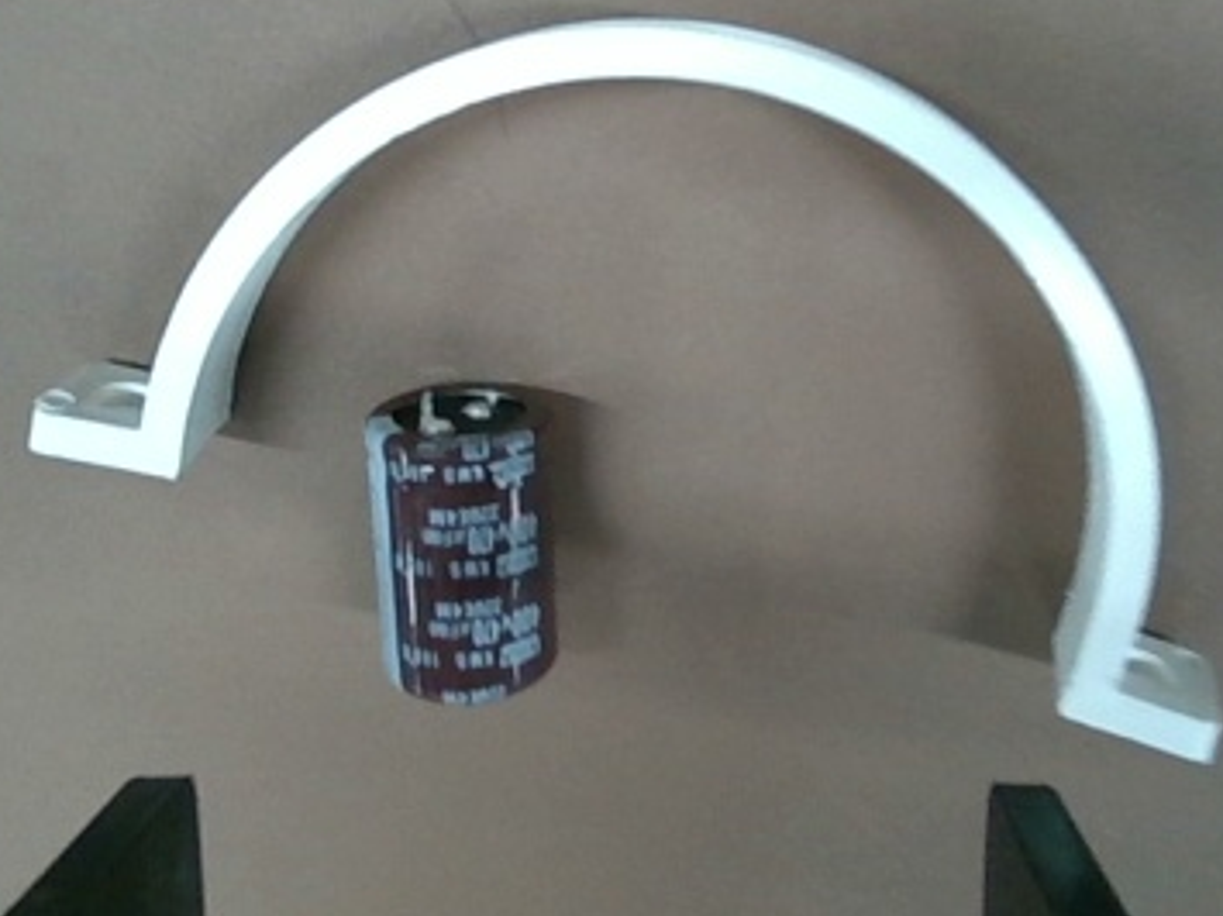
- The dark brown electrolytic capacitor at (466,549) — depth (centimeters)?
- around 21 cm
- What is the longest measurement of the dark brown electrolytic capacitor at (466,549) (centimeters)?
- around 5 cm
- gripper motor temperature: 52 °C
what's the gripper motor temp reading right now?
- The gripper motor is at 52 °C.
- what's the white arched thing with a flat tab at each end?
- a semicircular bracket or clamp
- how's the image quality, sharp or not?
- a bit soft and grainy
- Width of the dark brown electrolytic capacitor at (466,549) please. Report lengths in centimeters.
- around 3 cm
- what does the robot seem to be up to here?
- probably getting ready to pick up a part
